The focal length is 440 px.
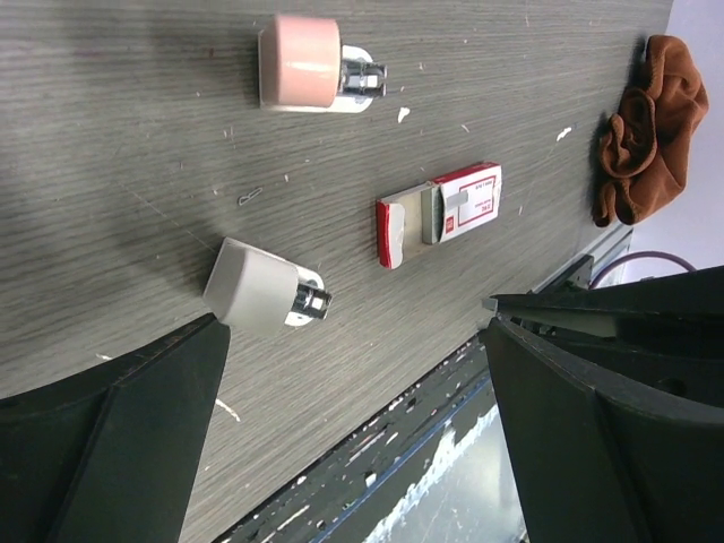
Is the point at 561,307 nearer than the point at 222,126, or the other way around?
the point at 222,126

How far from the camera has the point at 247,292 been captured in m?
0.157

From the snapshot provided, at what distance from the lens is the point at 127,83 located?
141 mm

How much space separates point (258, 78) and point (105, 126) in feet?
0.199

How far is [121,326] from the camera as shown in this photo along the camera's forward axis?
0.161 meters

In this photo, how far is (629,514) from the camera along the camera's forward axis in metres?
0.072

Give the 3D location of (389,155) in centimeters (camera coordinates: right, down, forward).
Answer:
(1.5, -6.4, 24.1)

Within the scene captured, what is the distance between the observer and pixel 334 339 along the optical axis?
250 mm

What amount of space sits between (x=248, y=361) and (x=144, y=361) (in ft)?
0.369

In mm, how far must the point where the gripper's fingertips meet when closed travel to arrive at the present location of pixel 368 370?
141

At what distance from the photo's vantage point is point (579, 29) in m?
0.368

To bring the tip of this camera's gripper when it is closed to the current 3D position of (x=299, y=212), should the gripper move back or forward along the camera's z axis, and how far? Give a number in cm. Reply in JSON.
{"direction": "forward", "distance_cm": 5.7}

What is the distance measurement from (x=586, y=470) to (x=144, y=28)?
6.72 inches

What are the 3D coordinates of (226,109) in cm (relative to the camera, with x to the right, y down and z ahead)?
(-5.1, -6.2, 16.7)

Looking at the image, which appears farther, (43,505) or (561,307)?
(561,307)

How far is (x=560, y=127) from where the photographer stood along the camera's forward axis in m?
0.394

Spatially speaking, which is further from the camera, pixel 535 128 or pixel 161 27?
pixel 535 128

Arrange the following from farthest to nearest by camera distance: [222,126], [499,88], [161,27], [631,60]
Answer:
1. [631,60]
2. [499,88]
3. [222,126]
4. [161,27]

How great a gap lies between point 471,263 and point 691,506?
289 millimetres

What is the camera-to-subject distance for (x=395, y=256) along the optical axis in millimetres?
249

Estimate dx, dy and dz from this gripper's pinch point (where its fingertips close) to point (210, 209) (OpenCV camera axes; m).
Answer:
(-0.057, -0.042, 0.025)

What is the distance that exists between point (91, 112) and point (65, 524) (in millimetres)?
117

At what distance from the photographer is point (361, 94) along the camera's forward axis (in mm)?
200

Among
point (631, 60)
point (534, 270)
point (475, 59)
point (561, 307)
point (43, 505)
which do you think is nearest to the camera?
point (43, 505)

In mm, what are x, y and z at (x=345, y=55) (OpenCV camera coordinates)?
(-7, -94, 190)

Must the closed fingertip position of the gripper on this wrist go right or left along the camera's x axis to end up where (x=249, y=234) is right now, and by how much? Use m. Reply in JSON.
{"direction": "left", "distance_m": 0.046}

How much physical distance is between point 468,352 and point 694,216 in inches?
18.87
